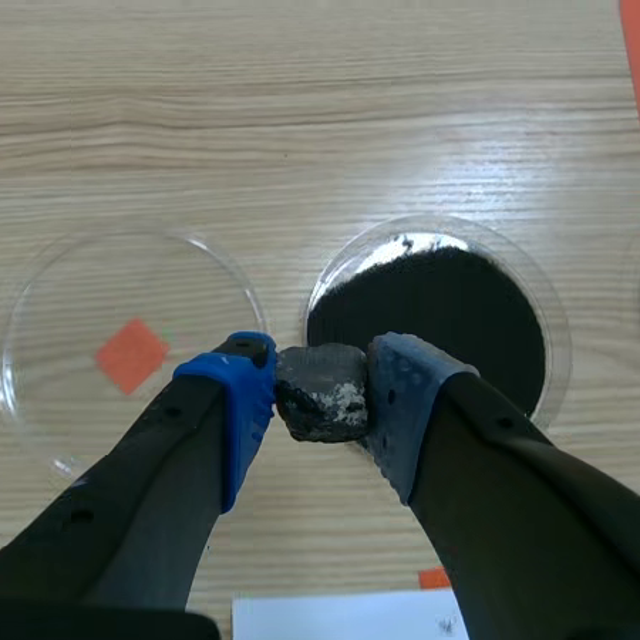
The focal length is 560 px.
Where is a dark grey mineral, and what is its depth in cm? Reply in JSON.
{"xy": [319, 400], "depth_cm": 14.9}
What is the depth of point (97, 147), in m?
0.206
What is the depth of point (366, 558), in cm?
18.1
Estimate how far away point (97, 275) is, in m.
0.196
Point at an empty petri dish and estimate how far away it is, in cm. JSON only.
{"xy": [83, 320], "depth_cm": 19.3}
